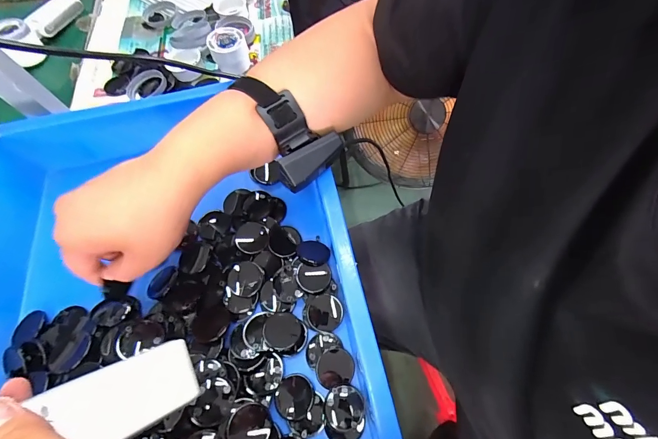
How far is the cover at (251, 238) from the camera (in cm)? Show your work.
Edges: (234, 238), (268, 238)
Actual span ≈ 3.9 cm
Span in the image = 268 − 234 = 34 px
Focal length ≈ 340 px
Distance = focal length × actual span / span in the image = 340 × 3.9 / 34 = 39.0 cm
